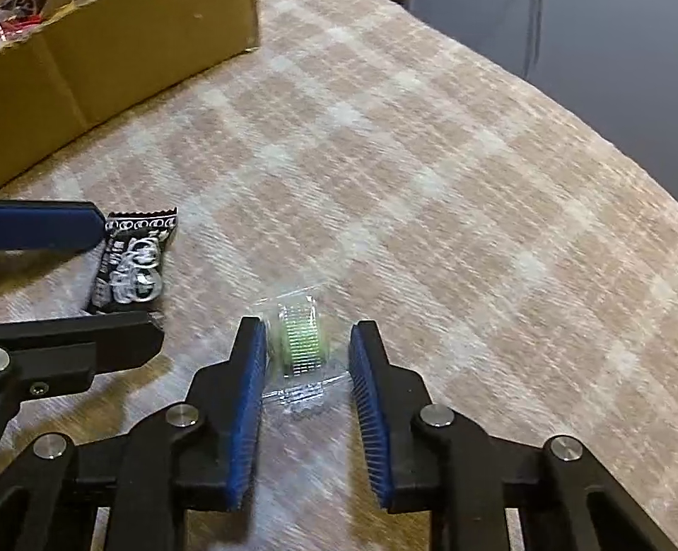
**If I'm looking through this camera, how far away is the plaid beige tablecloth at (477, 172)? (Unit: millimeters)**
163 mm or so.

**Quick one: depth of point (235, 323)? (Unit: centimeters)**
I'd estimate 13.3 cm.

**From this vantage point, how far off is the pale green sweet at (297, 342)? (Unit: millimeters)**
The depth is 130 mm.

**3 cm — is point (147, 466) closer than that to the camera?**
no

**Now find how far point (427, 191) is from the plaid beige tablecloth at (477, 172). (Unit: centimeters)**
Looks like 2.4 cm.

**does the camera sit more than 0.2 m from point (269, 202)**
no

